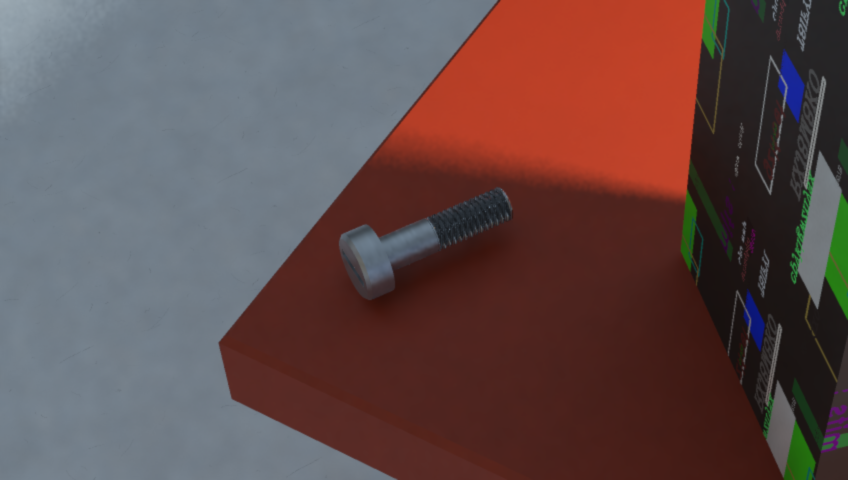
Find the depth of pixel (356,254). Round it. -> about 0.45 metres
Depth to pixel (389,286), please. Round it. -> about 0.45 metres
Give the 3D distance separating the bolt seen at (417,241) and pixel (818,248). Round it. -> about 0.13 metres
Work out how far the bolt seen at (417,241) is from the camera's viewpoint. Round it. -> about 0.46 metres
